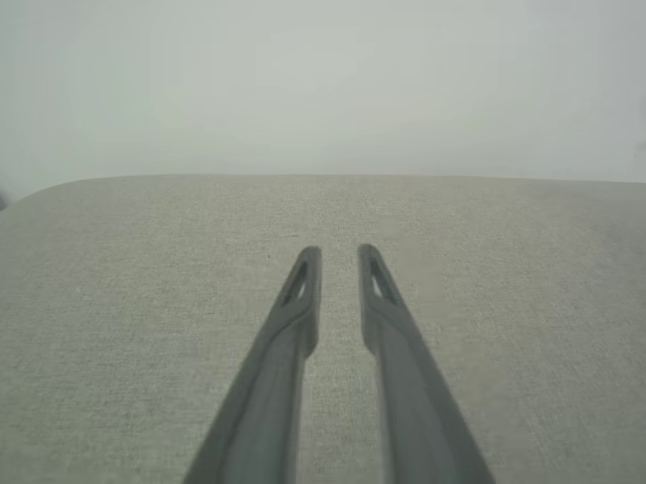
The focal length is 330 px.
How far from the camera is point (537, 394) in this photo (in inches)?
7.92

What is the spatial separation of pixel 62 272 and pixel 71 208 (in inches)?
5.58

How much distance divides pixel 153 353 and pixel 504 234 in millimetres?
334

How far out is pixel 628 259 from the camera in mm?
303

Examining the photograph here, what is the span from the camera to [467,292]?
26.7cm

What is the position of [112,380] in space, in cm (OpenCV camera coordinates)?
(-12.9, 8.5, 21.3)

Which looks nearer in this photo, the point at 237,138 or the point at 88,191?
the point at 88,191

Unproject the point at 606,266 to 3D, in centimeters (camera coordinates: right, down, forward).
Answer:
(27.7, 2.5, 29.3)

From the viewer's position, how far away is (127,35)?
0.548 meters

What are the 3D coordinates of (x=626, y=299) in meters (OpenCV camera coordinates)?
(0.264, 0.051, 0.259)

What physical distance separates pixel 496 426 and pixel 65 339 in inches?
11.33

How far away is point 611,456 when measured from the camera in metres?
0.174

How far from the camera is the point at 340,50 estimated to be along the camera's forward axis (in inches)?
21.99

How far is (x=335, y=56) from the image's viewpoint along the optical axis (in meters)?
0.565

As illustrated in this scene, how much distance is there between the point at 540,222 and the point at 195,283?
1.222ft

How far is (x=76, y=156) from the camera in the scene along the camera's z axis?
671 millimetres

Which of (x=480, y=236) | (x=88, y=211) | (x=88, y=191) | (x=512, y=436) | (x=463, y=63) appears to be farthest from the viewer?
(x=463, y=63)

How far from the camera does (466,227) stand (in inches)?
13.75

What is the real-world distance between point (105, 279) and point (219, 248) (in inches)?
3.65

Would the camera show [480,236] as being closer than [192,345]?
No

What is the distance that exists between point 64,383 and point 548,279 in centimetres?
37.0

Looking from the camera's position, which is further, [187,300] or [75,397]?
[187,300]

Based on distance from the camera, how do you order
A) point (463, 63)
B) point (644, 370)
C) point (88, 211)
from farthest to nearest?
point (463, 63)
point (88, 211)
point (644, 370)
